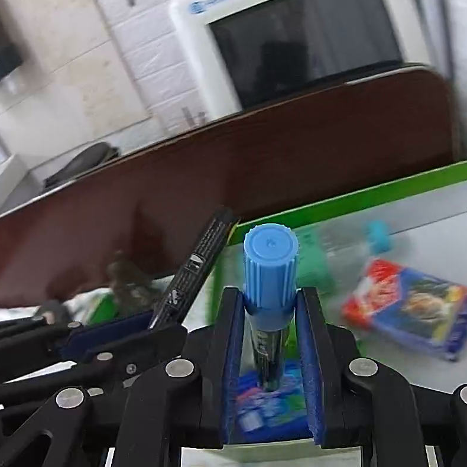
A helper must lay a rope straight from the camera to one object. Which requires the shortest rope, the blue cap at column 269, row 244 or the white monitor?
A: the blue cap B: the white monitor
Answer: A: the blue cap
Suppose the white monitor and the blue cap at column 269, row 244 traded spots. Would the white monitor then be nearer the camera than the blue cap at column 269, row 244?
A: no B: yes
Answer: B: yes
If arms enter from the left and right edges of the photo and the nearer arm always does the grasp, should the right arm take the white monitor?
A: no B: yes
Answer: B: yes
